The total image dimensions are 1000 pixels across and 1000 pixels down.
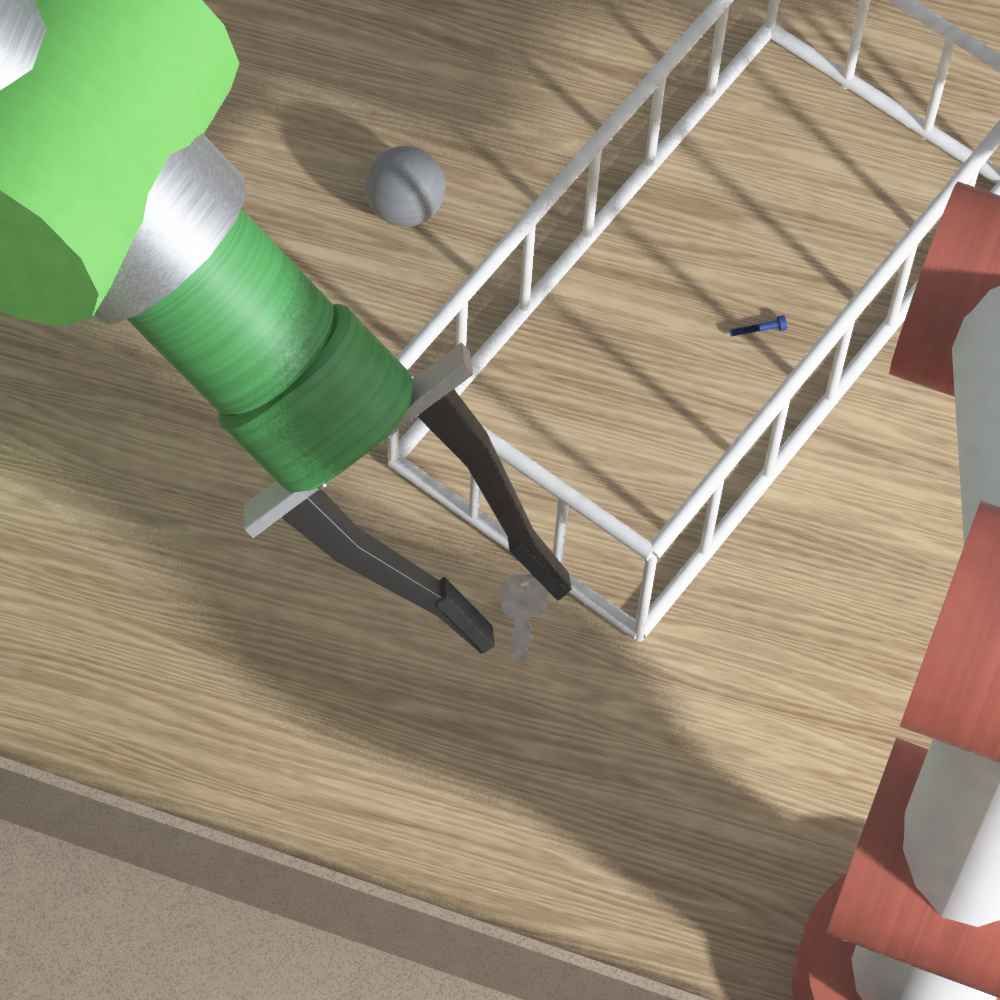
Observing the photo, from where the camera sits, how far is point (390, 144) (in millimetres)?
1745

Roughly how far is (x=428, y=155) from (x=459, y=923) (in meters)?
0.41

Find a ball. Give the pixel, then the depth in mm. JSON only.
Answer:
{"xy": [405, 186], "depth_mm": 1692}

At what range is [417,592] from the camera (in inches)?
56.96

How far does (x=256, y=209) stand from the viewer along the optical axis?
172.6cm

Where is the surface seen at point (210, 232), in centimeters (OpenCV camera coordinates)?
(-11.1, -10.3, 133.1)

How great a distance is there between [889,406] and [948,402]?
2.9 cm

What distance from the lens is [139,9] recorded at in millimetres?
1305

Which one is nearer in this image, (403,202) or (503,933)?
(503,933)

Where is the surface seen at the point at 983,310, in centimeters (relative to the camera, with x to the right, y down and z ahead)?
(19.5, -7.7, 140.4)

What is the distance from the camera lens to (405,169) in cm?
169.3

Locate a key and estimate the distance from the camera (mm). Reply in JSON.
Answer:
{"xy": [522, 608], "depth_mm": 1461}

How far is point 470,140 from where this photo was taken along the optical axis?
68.79 inches

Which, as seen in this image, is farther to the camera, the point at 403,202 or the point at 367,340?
the point at 403,202

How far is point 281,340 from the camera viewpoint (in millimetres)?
1360

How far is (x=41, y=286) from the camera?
1322 millimetres

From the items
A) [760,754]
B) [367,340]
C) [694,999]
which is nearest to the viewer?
[367,340]

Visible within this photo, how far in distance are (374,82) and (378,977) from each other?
473mm

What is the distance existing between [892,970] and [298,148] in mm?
538
